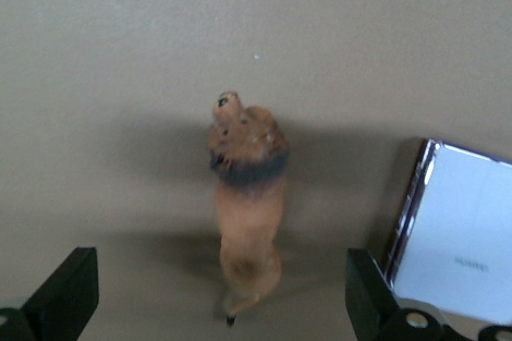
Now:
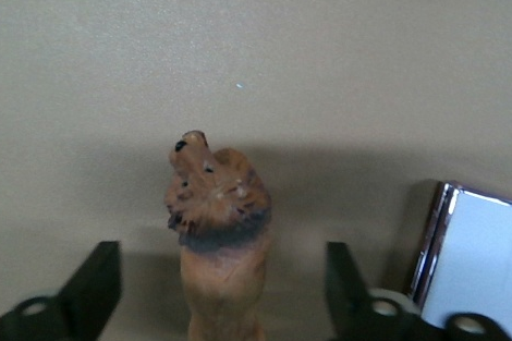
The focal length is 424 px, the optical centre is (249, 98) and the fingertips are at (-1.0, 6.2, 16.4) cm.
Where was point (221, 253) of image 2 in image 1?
[252, 187]
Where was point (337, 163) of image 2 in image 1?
[338, 124]
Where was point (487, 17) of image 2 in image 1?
out of view
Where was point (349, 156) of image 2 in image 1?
[348, 117]
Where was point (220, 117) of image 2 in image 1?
[240, 84]
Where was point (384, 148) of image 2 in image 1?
[378, 111]
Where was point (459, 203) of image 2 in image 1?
[439, 156]
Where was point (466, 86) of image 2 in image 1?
[449, 58]
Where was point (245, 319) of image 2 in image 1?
[268, 242]
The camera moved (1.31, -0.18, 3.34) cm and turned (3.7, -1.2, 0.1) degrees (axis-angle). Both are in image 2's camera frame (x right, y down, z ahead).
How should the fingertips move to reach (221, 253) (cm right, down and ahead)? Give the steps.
Match in image 1: (252, 187)
Lens distortion: small
Corrected for the turn = (252, 187) rotated by (-3.7, 1.2, -0.1) degrees = (261, 216)
Shift in x = 261 - 221 = 40 px
Pixels from centre = 261 - 249 = 12 px
Depth = (focal length * move right - pixels from centre * move ahead) / shift = (424 * 1.31 - 12 * 3.34) / 40 = (555.44 - 40.08) / 40 = 515.36 / 40 = 12.9 cm
Right of the camera = (x - centre x) * depth / focal length = (221 - 249) * 12.9 / 424 = -0.9 cm
Down from the camera = (y - centre y) * depth / focal length = (253 - 98) * 12.9 / 424 = 4.7 cm
Offset = (right, down, depth) - fingertips = (-0.9, 4.7, 12.9) - (-1.0, 6.2, 16.4) = (0.1, -1.5, -3.5) cm
Would closing now pinch that exact spot? maybe
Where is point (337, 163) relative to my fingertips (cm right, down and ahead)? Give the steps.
Match in image 1: (338, 124)
Lens distortion: small, but the shift is too small to rely on once the turn is undone
Depth by eye ≈ 19.1 cm
Right of the camera = (x - centre x) * depth / focal length = (337 - 249) * 19.1 / 424 = 4.0 cm
Down from the camera = (y - centre y) * depth / focal length = (163 - 98) * 19.1 / 424 = 2.9 cm
Offset = (right, down, depth) - fingertips = (4.0, 2.9, 19.1) - (-1.0, 6.2, 16.4) = (5.0, -3.3, 2.7) cm
Would closing now pinch that exact spot? no
